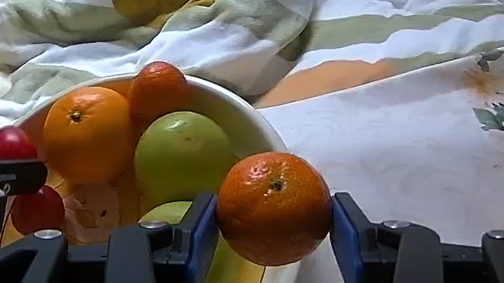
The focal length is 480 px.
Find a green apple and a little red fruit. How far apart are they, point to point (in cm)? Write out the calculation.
Green apple: pixel (183, 156), depth ~ 22.8 cm
Little red fruit: pixel (43, 209), depth ~ 23.9 cm
Offset in the image plane ~ 9.0 cm
Depth offset = 23.9 - 22.8 = 1.1 cm
Total distance = sqrt(offset in the image plane**2 + depth offset**2) = sqrt(9.0**2 + 1.1**2) = 9.1 cm
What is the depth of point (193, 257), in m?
0.098
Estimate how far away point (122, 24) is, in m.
0.649
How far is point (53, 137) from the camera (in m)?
0.248
